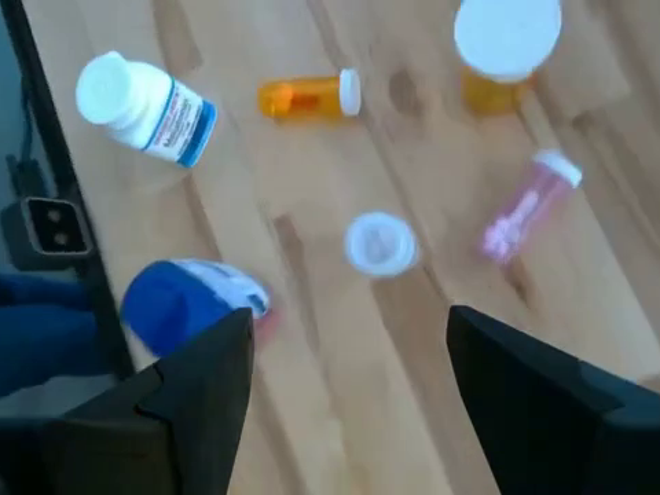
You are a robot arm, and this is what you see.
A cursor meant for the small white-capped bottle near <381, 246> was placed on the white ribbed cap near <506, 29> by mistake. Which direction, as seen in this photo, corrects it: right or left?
left
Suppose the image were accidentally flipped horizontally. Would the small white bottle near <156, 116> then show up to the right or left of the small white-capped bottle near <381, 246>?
right
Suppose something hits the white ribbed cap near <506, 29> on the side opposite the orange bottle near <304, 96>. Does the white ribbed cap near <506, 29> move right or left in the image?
left
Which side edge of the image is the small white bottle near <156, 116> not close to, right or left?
right
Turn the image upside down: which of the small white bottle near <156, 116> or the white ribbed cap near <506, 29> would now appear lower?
the white ribbed cap
